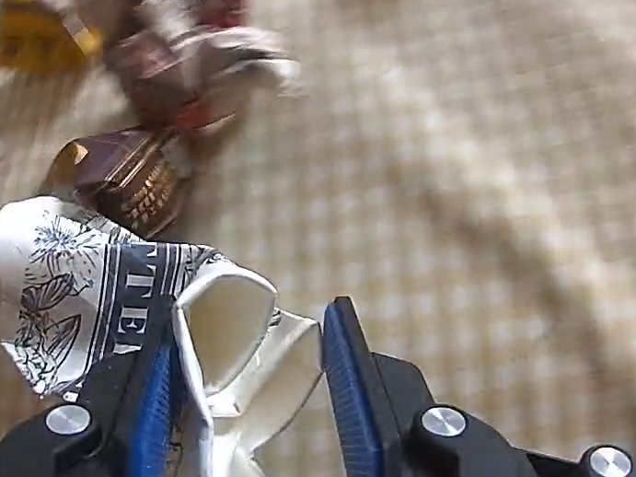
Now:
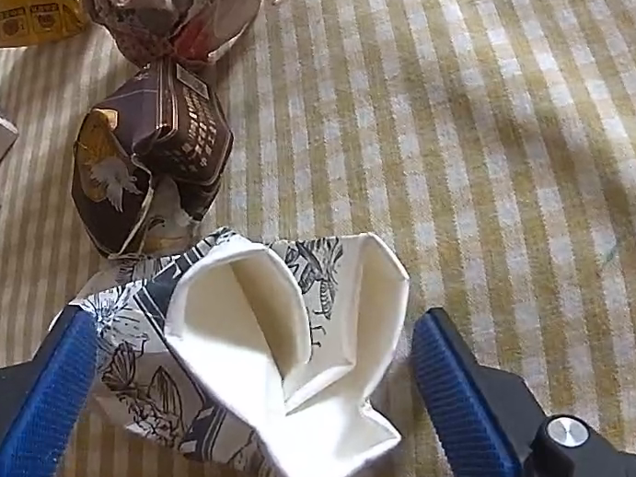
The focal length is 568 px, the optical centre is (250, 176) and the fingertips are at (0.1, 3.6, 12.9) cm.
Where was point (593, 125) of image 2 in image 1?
[538, 234]
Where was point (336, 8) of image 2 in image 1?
[328, 100]
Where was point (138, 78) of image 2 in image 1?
[129, 132]
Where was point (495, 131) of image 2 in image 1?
[455, 229]
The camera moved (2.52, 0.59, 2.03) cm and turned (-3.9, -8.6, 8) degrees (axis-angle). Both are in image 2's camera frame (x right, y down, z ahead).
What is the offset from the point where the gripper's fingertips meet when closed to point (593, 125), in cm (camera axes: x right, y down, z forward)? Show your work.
Match in image 1: (538, 234)
Lens distortion: too large to triangulate
Estimated depth: about 11.7 cm
Right of the camera: about 8.2 cm
Down from the camera: about -1.2 cm
Offset = (right, down, depth) - fingertips = (8.2, -1.2, 11.7) - (0.1, 3.6, 12.9) = (8.1, -4.8, -1.2) cm
Between the fingers? no
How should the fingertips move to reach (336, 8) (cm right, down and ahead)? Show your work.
Match in image 1: (328, 100)
Lens distortion: small
With the camera's turn undone = (328, 100) rotated by (3.9, 8.6, -8) degrees = (404, 40)
Parallax in x = 404 - 336 = 68 px
Pixels from centre = 404 - 250 = 154 px
Depth = (focal length * move right - pixels from centre * move ahead) / parallax = (568 * 2.52 - 154 * 2.03) / 68 = (1431.36 - 312.62) / 68 = 1118.74 / 68 = 16.5 cm
Right of the camera: about 2.6 cm
Down from the camera: about -5.1 cm
Offset = (right, down, depth) - fingertips = (2.6, -5.1, 16.5) - (0.1, 3.6, 12.9) = (2.5, -8.7, 3.6) cm
Between the fingers? no
